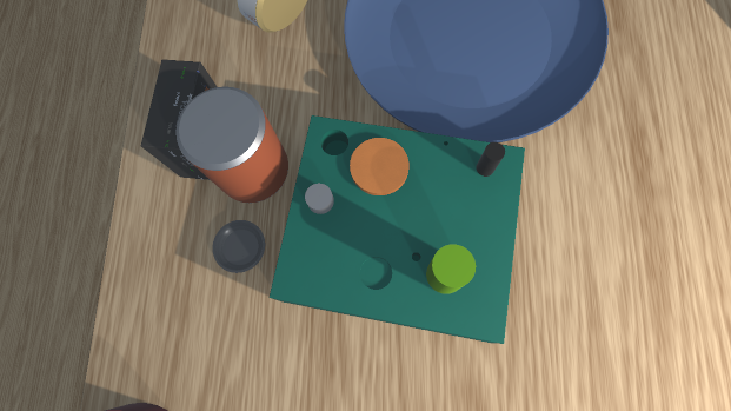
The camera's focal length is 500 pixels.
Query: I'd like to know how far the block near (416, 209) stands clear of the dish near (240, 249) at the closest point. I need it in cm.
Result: Roughly 2.5 centimetres.
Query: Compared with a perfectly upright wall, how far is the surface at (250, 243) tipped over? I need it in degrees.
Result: Roughly 89 degrees.
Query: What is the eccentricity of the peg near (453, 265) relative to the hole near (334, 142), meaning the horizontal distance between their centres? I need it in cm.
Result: Roughly 15.2 centimetres.
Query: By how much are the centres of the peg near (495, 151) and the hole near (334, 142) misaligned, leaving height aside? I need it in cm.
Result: Roughly 13.6 centimetres.
